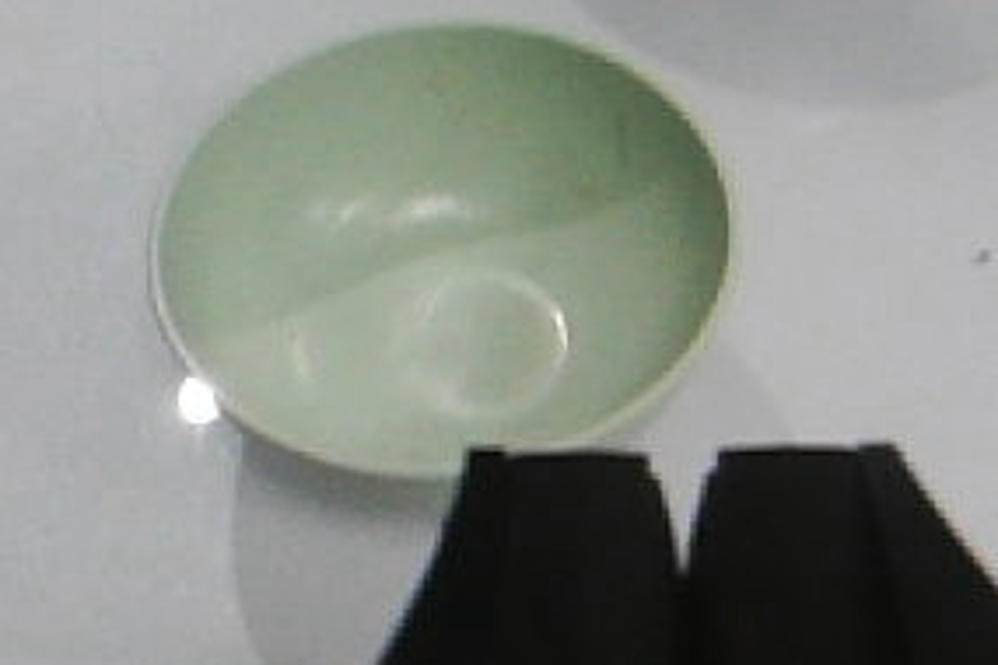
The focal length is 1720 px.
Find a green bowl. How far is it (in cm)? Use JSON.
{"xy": [446, 239], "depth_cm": 47.1}
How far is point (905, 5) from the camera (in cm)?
54.2
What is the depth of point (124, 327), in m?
0.445
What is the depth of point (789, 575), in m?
0.100
